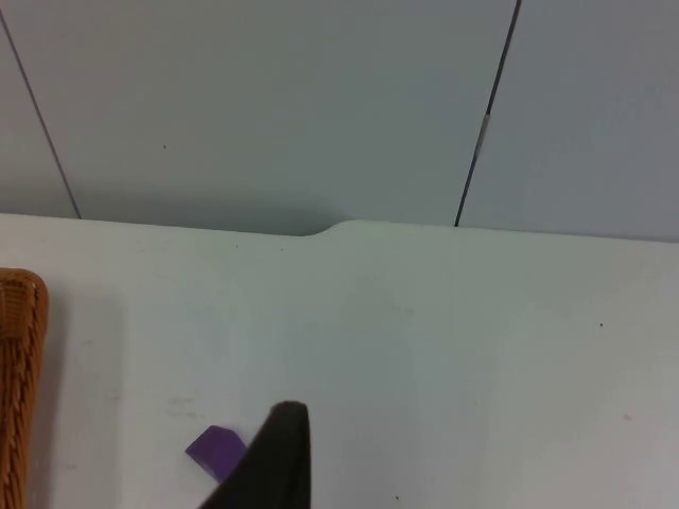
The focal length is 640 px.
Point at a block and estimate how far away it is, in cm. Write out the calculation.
Location: (216, 451)
Endpoints: (203, 467), (234, 431)
Span in pixels = sqrt((234 - 203)^2 + (467 - 431)^2) = 48 px
Real span: about 3.5 cm
Distance from the camera = focal length * real span / span in pixels = 640 * 3.5 / 48 = 46.7 cm
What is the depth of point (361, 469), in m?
0.509
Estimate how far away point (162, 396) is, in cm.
54.3
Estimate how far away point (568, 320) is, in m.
0.611
